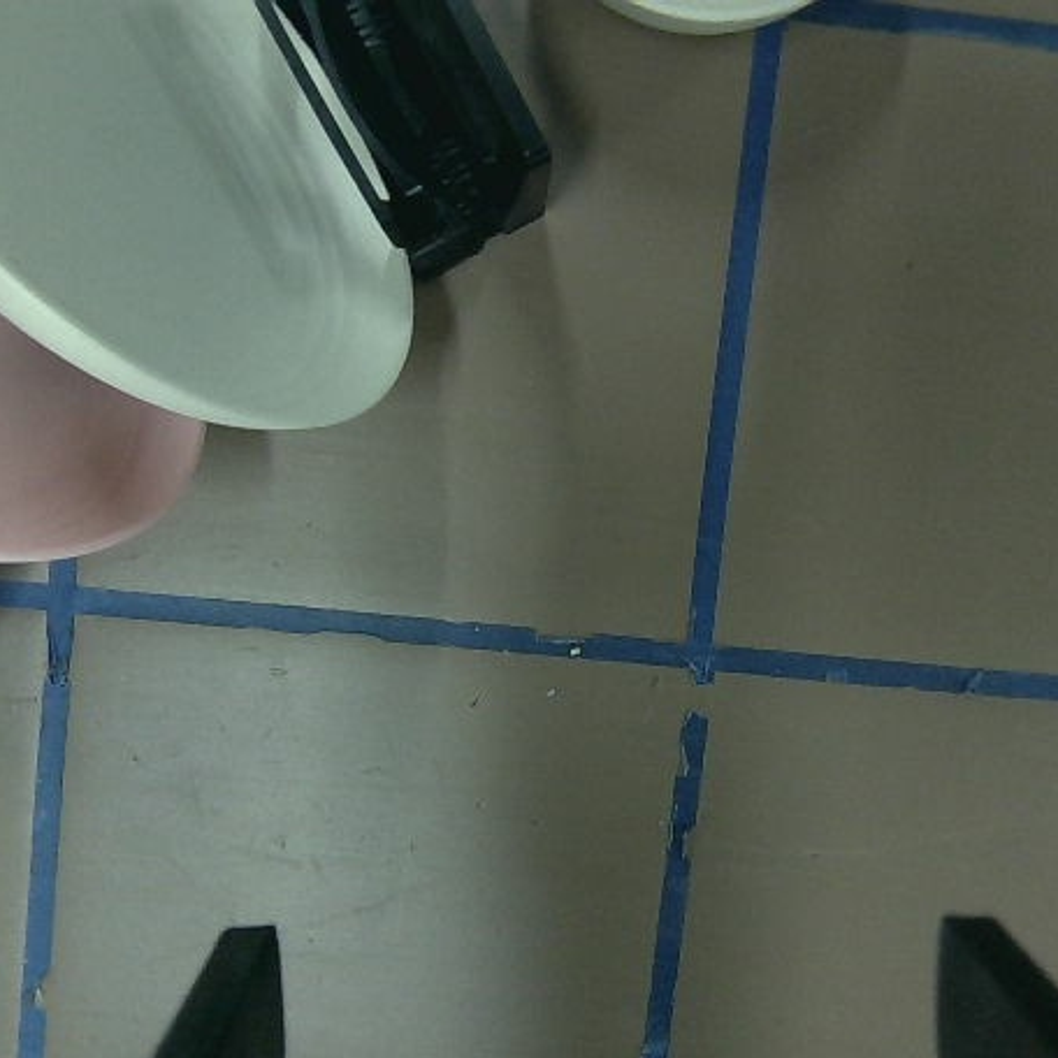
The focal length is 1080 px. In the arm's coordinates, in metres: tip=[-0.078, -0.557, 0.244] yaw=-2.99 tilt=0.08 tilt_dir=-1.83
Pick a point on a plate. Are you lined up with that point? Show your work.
Plate: pixel (121, 168)
Spot straight below the gripper: (533, 685)
Gap right in the picture: about -0.116 m
Gap up in the picture: about 0.164 m
Picture right, in the arm's axes = (cos(yaw), sin(yaw)) = (cos(-2.99), sin(-2.99)) = (-0.989, -0.151)
Picture up, in the arm's axes = (-sin(yaw), cos(yaw)) = (0.151, -0.989)
Move = gap right * picture right + gap up * picture up = -0.116 * (-0.989, -0.151) + 0.164 * (0.151, -0.989) = (0.139, -0.145) m
Target = tip + move = (-0.078, -0.557) + (0.139, -0.145) = (0.061, -0.702) m
Distance to move = sqrt(0.139^2 + (-0.145)^2) = 0.201 m
Lined up (within 0.02 m)? 0.201 >= 0.02, so no
